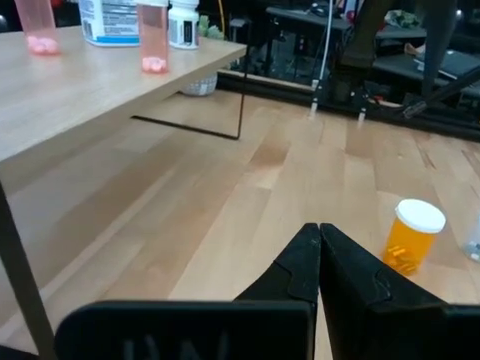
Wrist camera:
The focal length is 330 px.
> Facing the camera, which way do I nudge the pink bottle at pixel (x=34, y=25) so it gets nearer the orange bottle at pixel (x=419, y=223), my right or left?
left
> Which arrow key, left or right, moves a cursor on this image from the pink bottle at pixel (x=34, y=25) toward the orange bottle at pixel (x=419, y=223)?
right
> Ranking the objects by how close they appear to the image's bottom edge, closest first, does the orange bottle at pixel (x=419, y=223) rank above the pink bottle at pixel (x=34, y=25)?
yes
